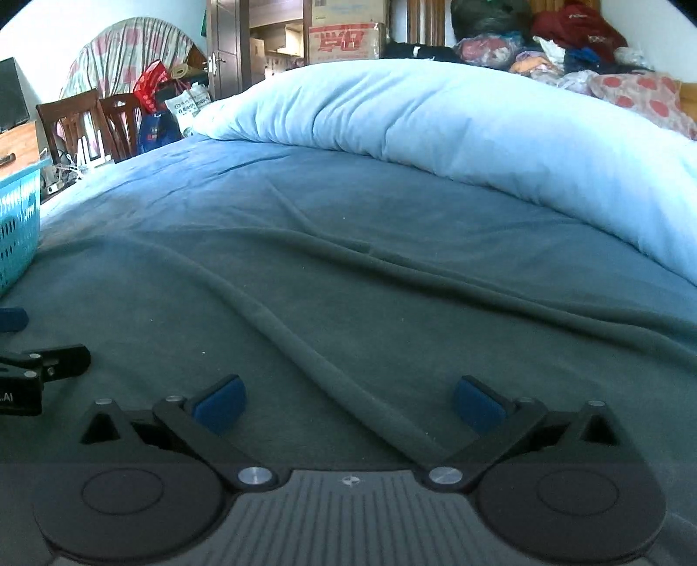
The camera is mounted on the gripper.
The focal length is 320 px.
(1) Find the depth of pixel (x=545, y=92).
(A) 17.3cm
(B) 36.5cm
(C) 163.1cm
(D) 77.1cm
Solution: B
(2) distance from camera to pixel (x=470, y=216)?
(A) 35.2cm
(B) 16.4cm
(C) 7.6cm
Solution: A
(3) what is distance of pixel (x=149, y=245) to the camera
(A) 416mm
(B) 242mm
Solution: B
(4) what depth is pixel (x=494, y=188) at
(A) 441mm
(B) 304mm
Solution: A
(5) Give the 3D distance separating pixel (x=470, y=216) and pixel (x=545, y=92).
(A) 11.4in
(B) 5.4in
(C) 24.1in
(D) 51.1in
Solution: A
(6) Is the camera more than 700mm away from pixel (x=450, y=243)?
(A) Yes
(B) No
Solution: B
